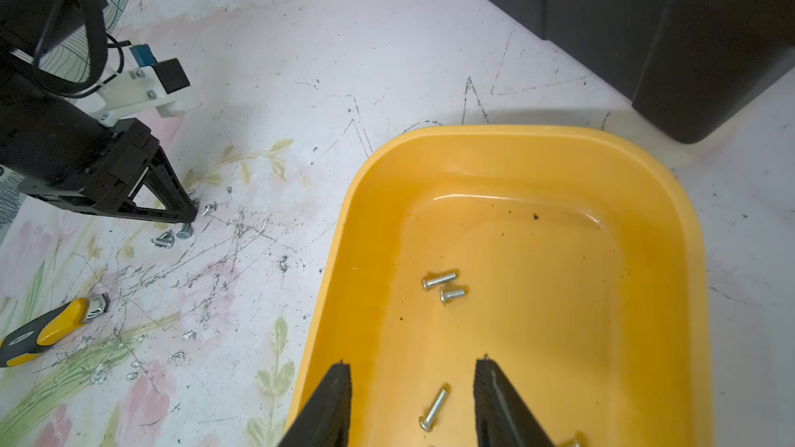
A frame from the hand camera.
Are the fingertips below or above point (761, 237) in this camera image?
below

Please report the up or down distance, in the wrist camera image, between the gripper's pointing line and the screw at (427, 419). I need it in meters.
down 0.106

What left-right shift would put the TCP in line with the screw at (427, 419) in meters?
right 0.011

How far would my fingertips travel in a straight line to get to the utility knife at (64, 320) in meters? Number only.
0.437

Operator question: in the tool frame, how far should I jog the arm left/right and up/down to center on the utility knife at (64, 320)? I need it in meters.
left 0.361; down 0.168

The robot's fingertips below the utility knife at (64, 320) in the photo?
yes

